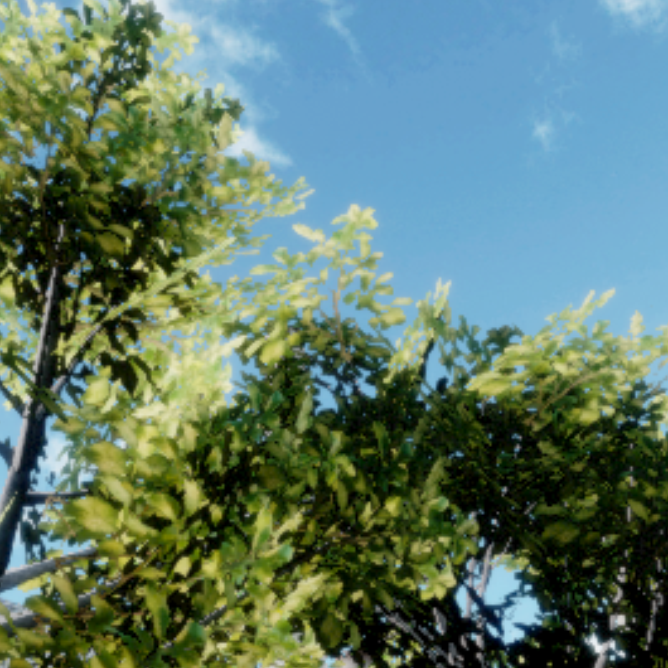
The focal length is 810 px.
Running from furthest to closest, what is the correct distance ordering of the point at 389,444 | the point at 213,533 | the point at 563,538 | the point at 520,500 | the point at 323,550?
the point at 520,500 → the point at 563,538 → the point at 389,444 → the point at 323,550 → the point at 213,533

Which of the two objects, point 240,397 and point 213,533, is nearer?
point 213,533

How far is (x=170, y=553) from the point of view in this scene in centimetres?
447

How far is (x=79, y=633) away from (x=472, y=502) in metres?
3.05

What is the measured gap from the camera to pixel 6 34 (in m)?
6.72

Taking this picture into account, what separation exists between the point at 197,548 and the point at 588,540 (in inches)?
131

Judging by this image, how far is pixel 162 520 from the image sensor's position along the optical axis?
5.04m

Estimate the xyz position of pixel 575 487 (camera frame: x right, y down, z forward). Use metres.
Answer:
(1.82, 1.15, 5.83)

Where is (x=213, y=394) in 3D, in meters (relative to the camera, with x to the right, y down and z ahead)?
(-0.97, 0.52, 6.99)

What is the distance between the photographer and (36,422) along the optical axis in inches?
219

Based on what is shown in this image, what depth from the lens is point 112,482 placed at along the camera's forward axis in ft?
14.3

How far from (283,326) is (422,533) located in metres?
2.75

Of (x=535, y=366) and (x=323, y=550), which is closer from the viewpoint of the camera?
(x=323, y=550)

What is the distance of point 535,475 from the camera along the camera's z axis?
709 centimetres

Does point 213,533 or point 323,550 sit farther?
point 323,550

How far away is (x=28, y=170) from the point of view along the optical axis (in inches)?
207

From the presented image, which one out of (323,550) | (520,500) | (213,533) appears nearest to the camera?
(213,533)

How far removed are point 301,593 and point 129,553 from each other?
1078 millimetres

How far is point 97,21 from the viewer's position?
6.97 metres

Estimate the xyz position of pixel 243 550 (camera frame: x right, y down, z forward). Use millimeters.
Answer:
(-461, 1185, 4512)

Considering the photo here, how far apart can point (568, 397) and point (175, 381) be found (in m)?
3.40

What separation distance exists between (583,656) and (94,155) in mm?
5236

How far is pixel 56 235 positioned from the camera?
17.4ft
